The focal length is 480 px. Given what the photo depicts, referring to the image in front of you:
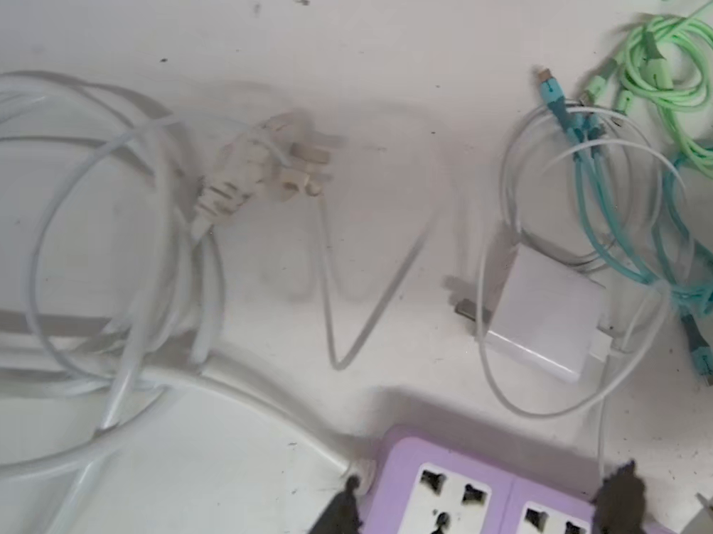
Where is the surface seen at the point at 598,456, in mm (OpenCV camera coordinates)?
(128, 94, 236)

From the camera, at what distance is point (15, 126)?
0.835ft

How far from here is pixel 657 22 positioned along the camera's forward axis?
264mm

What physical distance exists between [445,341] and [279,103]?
0.14 metres

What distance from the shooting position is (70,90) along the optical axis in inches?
9.94

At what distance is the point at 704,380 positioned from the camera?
0.794ft

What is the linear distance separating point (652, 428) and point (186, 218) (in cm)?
26.1

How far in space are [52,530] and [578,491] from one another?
0.23 metres

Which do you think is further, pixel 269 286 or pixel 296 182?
pixel 269 286

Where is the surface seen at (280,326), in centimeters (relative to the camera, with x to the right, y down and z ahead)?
(-3.3, 2.6, 24.4)

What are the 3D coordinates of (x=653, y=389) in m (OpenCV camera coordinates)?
(0.166, 0.065, 0.241)

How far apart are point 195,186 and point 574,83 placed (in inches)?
8.55

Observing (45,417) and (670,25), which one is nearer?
(45,417)

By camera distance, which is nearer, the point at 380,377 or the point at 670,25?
the point at 380,377

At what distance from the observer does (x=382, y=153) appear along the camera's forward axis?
0.845 ft

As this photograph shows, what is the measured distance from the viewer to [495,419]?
239 mm

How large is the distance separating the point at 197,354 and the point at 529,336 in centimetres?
15.0

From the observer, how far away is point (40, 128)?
10.03 inches

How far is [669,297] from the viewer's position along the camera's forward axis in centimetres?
24.6

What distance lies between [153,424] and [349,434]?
0.08 m

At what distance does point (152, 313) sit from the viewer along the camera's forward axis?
0.23 metres
